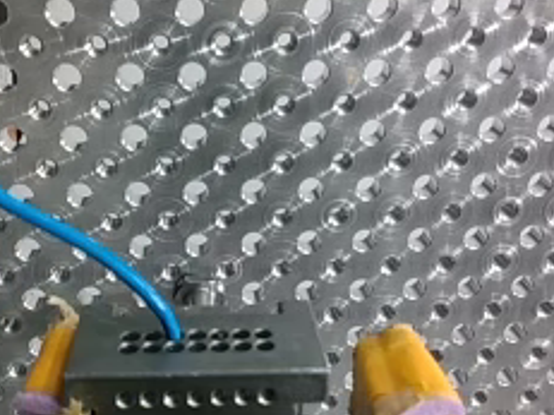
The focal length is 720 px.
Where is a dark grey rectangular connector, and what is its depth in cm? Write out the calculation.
Position in the image: (243, 370)
Edge pixels: (68, 367), (324, 364)
Apparent size = √((324 − 68)² + (367 − 364)²) = 256 px
Real size ≈ 5.2 cm
Depth = focal length × real size / apparent size = 720 × 5.2 / 256 = 14.6 cm
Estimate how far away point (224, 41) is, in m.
0.23
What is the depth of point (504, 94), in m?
0.24
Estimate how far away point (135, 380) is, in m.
0.14
